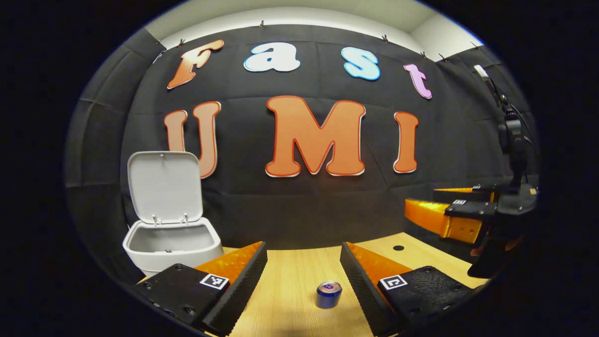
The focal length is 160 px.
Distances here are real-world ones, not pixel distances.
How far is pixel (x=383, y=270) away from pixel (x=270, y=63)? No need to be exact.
The distance is about 31 inches.
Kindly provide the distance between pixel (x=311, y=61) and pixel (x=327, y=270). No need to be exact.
Roughly 38 inches in a straight line.
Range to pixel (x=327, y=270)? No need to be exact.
19 inches.
